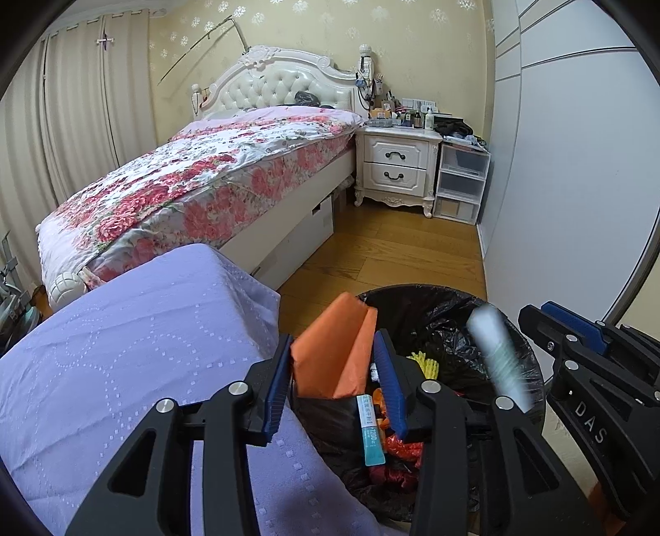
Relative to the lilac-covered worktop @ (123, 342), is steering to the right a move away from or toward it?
away from
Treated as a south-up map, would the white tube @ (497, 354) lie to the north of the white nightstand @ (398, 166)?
yes
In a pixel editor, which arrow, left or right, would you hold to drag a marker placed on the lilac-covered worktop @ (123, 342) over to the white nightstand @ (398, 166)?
right
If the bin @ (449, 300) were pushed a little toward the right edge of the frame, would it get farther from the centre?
yes
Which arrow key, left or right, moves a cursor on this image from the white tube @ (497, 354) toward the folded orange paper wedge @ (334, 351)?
left
